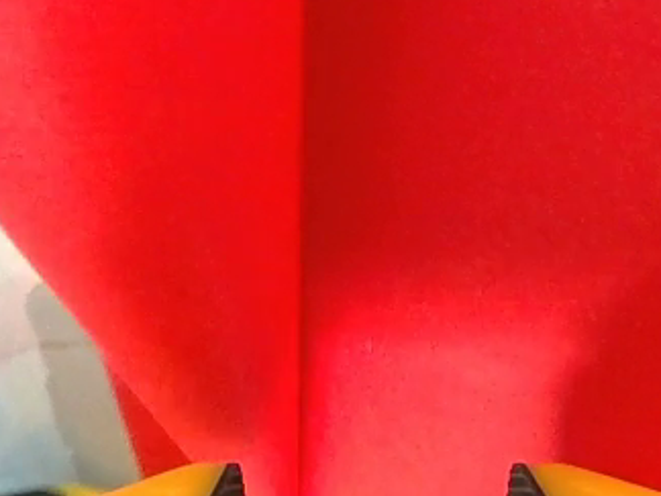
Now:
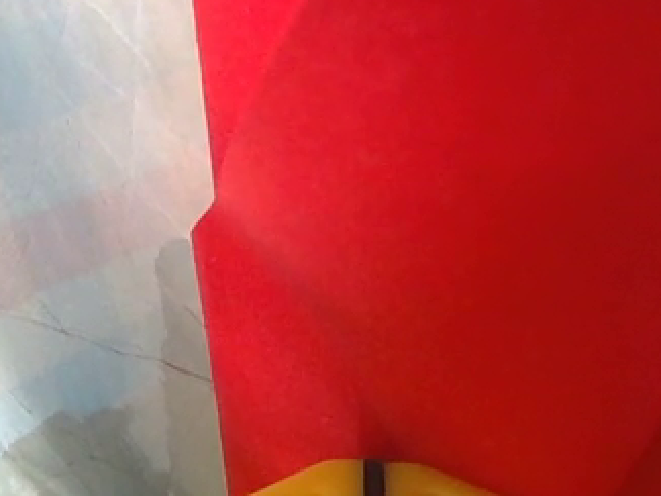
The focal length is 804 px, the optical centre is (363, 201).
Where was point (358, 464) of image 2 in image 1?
on the gripper
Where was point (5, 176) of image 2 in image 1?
out of view
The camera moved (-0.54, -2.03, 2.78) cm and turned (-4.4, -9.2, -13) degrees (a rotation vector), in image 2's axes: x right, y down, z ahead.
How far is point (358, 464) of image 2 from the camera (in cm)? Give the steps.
Same point in image 1: it moves with the camera, so can't triangulate
Depth ≈ 8.7 cm
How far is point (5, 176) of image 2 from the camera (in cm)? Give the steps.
Same point in image 1: out of view, so can't triangulate
Depth ≈ 13.4 cm
